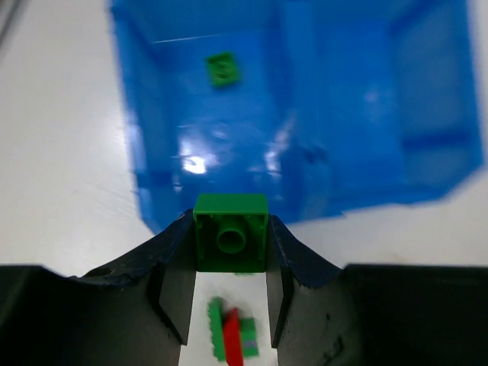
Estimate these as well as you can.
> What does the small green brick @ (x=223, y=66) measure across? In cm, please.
About 3 cm.
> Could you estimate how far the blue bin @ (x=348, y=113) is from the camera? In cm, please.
About 36 cm from the camera.
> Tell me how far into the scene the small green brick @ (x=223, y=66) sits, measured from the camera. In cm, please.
Close to 34 cm.
